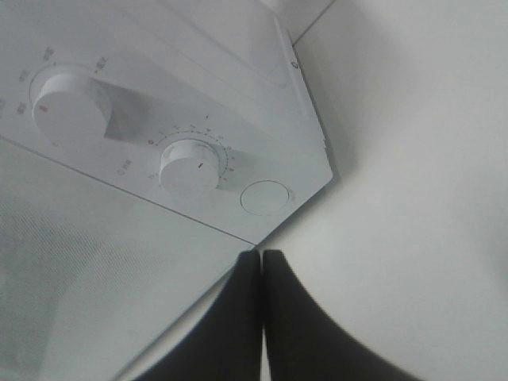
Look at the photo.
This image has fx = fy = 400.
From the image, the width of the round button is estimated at 3.7 cm.
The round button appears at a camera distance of 28.8 cm.
